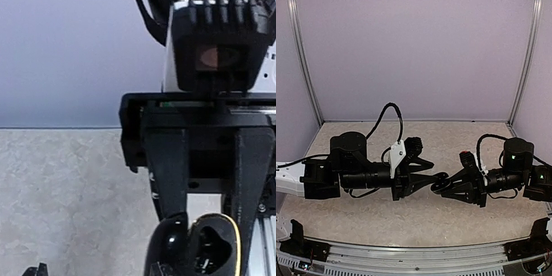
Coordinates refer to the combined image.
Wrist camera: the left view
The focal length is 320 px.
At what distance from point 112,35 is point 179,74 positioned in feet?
1.80

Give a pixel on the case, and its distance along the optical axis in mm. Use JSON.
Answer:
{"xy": [206, 266], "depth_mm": 125}

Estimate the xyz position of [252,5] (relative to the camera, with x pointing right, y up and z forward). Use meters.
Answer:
(0.040, 0.043, 0.096)

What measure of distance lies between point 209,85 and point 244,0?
4.3 cm

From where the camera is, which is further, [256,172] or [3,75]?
[3,75]

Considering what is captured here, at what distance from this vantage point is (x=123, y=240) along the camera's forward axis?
0.46 meters

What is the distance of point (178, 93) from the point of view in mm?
177

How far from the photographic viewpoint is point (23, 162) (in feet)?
2.04

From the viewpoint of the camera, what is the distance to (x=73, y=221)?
49.2 centimetres

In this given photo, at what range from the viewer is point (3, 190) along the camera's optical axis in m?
0.56

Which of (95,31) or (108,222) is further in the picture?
(95,31)

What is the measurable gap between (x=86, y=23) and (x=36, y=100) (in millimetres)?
245

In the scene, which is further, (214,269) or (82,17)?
(82,17)

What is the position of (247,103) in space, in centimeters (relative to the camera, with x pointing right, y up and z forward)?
(6.1, 1.8, 17.1)

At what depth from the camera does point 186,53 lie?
0.363 feet

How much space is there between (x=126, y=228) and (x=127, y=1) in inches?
16.64

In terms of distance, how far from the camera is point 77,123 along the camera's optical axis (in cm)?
78.6

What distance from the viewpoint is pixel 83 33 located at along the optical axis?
2.105ft
